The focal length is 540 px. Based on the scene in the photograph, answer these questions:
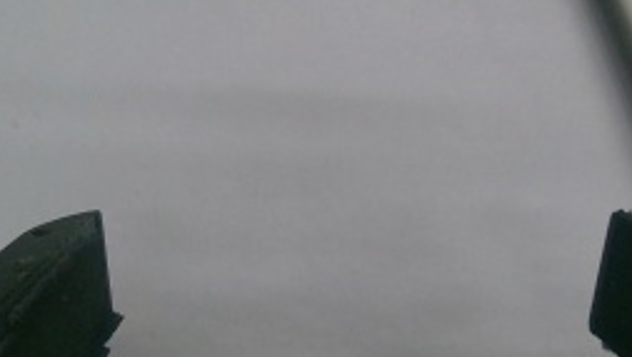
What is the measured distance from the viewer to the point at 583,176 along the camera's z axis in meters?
0.143

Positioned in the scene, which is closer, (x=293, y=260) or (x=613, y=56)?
(x=293, y=260)

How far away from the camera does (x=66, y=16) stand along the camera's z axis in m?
0.154

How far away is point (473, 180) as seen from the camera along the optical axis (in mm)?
138

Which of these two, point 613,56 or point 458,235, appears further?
point 613,56

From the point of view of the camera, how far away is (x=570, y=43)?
172mm

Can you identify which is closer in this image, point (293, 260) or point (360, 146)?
point (293, 260)

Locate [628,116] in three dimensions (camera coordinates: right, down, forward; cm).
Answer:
(8.7, -1.7, 15.7)

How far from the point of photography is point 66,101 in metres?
0.138

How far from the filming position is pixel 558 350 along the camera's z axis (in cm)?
11.5

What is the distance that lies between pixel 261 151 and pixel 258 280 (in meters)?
0.035

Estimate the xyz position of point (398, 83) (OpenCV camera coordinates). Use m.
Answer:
(0.023, -0.026, 0.154)

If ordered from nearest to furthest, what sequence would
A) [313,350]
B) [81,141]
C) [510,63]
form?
1. [313,350]
2. [81,141]
3. [510,63]

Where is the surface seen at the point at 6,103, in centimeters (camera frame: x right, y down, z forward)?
(-7.8, -1.9, 13.5)

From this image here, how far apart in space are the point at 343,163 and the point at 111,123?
0.194 ft

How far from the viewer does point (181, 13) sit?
6.29 inches

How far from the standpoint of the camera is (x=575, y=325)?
0.390 ft

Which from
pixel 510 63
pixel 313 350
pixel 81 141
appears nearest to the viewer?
pixel 313 350

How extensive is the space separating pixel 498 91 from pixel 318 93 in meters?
0.051

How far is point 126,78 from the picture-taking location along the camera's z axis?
0.144 m

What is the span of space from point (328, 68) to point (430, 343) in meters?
0.080

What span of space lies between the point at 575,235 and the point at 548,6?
85mm
